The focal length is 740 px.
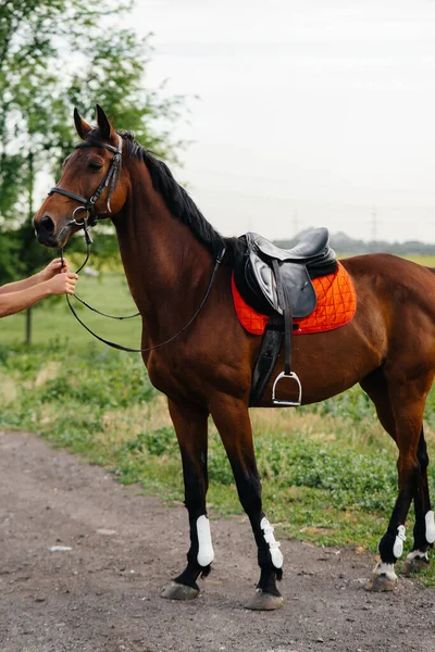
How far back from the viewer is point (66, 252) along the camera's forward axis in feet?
55.1

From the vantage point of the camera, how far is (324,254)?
4.59 metres

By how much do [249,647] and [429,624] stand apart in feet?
3.29

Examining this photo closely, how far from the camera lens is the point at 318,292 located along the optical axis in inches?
176

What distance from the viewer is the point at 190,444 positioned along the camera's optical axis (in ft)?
14.5

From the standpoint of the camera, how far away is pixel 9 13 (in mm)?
17312

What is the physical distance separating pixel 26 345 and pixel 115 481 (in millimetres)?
11696

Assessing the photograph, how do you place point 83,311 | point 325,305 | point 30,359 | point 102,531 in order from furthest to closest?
point 83,311 → point 30,359 → point 102,531 → point 325,305

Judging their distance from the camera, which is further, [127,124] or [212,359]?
[127,124]

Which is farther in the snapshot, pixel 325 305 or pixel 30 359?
pixel 30 359

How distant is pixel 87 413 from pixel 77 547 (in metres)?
3.89

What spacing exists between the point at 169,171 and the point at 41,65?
580 inches

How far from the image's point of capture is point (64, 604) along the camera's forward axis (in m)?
4.32

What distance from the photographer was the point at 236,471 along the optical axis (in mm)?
4207

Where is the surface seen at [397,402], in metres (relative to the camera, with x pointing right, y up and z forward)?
(1.15, -0.49, 4.74)

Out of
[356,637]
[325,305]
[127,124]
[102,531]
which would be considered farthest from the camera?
[127,124]

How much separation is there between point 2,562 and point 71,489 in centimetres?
192

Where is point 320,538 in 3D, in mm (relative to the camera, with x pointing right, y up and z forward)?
(751, -1554, 5422)

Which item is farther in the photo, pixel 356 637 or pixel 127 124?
pixel 127 124

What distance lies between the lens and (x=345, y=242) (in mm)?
23484

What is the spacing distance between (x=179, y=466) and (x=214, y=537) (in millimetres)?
1638

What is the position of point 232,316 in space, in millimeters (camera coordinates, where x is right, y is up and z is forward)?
(84, 53, 4227)

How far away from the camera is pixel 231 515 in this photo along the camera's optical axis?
604cm
